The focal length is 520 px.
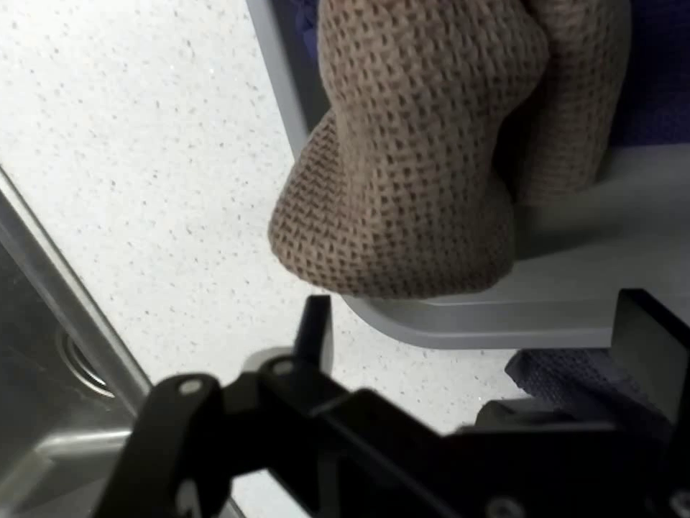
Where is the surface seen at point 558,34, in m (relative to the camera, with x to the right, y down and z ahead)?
(0.064, -0.068, 0.154)

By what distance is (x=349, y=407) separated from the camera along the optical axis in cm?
9.4

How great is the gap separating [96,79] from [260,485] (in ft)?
1.082

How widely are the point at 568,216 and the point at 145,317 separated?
0.284 meters

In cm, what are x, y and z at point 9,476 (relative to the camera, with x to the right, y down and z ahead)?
(-42.2, 27.4, 69.1)

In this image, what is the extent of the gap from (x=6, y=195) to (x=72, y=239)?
0.049m

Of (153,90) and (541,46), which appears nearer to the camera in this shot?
(541,46)

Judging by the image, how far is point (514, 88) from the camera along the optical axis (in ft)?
0.483

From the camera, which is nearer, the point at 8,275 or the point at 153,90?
the point at 153,90

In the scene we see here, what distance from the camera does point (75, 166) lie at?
1.064 ft

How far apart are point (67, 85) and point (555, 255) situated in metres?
0.276

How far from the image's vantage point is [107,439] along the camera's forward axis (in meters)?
0.687

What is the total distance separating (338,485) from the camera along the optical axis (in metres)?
0.095

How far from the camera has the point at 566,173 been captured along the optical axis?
191 millimetres

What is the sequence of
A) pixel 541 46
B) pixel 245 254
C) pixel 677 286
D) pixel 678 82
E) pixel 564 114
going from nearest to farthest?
pixel 541 46
pixel 564 114
pixel 678 82
pixel 677 286
pixel 245 254

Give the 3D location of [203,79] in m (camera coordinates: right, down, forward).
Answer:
(-0.071, -0.091, 0.270)

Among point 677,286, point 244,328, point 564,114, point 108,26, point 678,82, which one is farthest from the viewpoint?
point 244,328

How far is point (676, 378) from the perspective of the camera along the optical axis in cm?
11.7

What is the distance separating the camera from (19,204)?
35.6cm

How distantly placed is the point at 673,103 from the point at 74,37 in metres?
0.287

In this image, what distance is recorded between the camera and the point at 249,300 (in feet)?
1.108

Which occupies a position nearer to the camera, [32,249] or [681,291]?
[681,291]

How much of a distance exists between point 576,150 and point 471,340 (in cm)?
12.8
